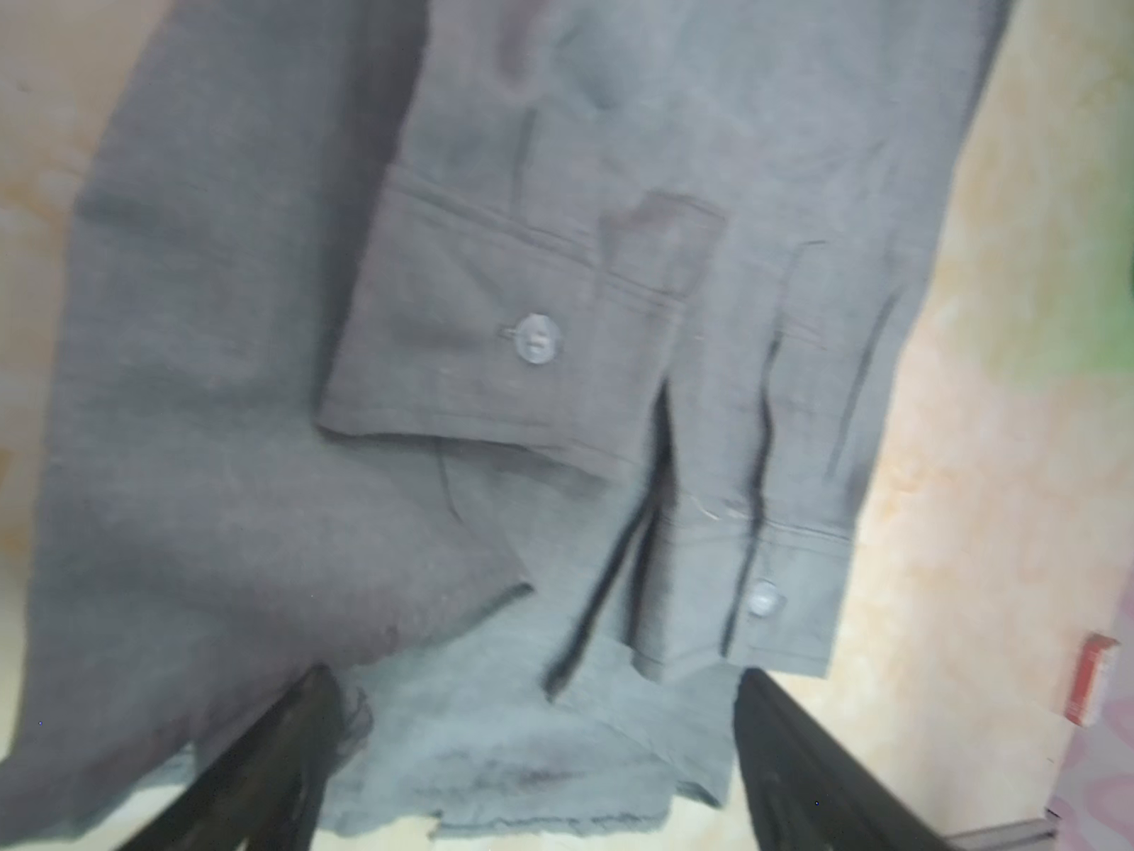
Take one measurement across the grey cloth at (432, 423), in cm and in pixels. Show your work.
True size ≈ 27.1 cm
Edges: (49, 423), (880, 423)
Apparent size = 880 − 49 = 831 px
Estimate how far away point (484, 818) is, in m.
0.16
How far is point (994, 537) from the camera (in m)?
0.31
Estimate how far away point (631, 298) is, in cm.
13.4
